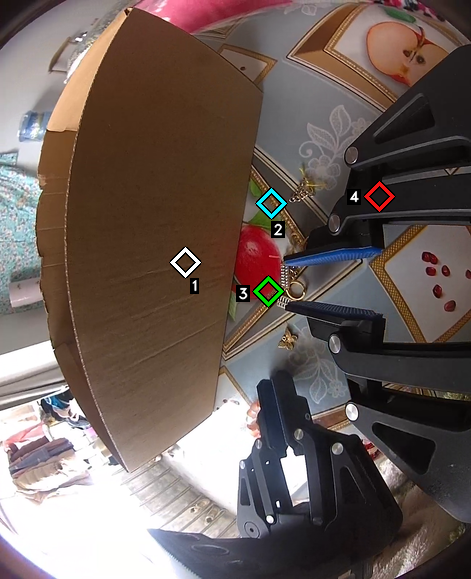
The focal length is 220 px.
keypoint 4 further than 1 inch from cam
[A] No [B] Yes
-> [B]
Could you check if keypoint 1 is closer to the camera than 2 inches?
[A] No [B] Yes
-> [A]
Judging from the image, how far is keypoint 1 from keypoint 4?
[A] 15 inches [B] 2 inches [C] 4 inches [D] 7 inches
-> [C]
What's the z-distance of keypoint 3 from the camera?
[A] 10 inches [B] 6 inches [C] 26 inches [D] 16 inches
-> [B]
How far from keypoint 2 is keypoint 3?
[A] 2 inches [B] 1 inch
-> [A]
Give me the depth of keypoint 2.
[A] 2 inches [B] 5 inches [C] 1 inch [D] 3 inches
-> [B]
